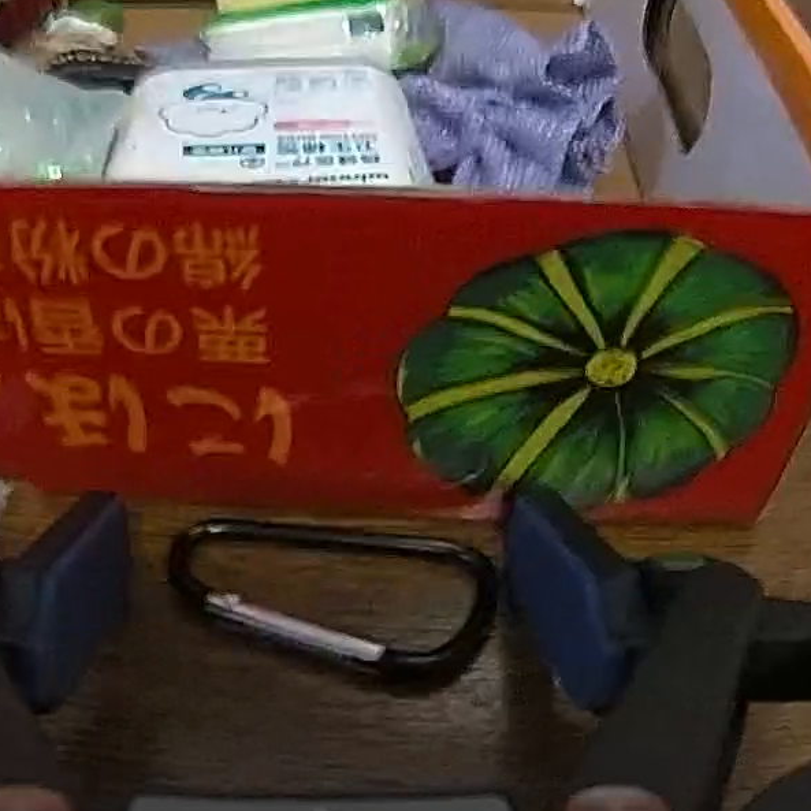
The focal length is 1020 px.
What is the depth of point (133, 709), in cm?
14.6
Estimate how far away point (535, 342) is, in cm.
14.2
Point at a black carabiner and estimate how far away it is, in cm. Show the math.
Position in the image: (233, 612)
Opposite edges: (171, 583), (493, 618)
Size in pixels = √((493 - 171)² + (618 - 583)²) = 324 px
Physical size ≈ 5.3 cm
Depth = focal length · physical size / size in pixels = 1020 · 5.3 / 324 = 16.7 cm
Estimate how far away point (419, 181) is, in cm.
18.3
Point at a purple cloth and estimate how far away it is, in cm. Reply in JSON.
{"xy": [513, 111], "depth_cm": 22.2}
